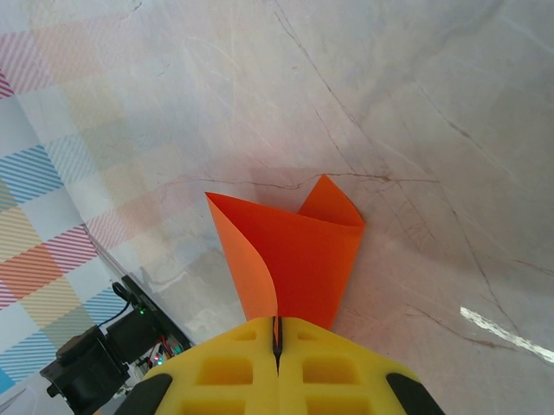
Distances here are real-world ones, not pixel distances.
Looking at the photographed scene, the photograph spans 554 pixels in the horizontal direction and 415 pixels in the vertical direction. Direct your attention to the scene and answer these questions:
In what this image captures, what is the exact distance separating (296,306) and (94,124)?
0.245 metres

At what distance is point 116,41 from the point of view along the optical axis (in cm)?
17.2

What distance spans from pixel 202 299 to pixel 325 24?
24.9 cm

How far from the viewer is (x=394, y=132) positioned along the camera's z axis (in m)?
0.083

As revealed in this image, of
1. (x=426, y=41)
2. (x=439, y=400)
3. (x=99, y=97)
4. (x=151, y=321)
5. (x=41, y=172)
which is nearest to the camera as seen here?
(x=426, y=41)

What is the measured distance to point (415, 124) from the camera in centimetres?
7.8

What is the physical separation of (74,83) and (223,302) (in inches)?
7.95

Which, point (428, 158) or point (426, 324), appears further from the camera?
point (426, 324)

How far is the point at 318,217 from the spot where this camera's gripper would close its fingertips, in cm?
4.3

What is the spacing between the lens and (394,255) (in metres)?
0.103

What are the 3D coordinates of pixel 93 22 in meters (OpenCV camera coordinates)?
(-0.097, -0.101, 0.182)

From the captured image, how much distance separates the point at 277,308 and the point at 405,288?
0.040 metres

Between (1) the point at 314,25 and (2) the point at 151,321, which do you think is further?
(2) the point at 151,321

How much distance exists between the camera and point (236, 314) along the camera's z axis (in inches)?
9.38

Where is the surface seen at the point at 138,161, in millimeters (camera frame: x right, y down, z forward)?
(-93, -33, 235)

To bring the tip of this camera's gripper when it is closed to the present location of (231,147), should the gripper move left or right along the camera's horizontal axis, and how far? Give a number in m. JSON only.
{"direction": "left", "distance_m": 0.019}

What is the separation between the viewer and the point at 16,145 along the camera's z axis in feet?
1.920

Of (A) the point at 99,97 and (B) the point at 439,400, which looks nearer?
(B) the point at 439,400

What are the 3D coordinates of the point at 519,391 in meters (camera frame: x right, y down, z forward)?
(0.068, 0.050, 0.093)

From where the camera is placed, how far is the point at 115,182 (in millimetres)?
315

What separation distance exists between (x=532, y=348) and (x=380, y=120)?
0.068m

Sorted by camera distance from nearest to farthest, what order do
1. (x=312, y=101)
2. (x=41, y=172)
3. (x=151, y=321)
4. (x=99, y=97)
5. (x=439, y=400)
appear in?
(x=312, y=101) < (x=439, y=400) < (x=99, y=97) < (x=151, y=321) < (x=41, y=172)

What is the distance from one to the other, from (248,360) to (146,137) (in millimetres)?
169

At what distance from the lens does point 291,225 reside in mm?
109

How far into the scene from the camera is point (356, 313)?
13.2cm

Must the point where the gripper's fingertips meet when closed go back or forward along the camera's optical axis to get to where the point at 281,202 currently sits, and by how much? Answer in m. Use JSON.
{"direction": "forward", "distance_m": 0.040}

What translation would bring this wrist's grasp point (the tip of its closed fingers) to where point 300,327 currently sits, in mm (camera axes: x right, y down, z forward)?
(5, -6, -10)
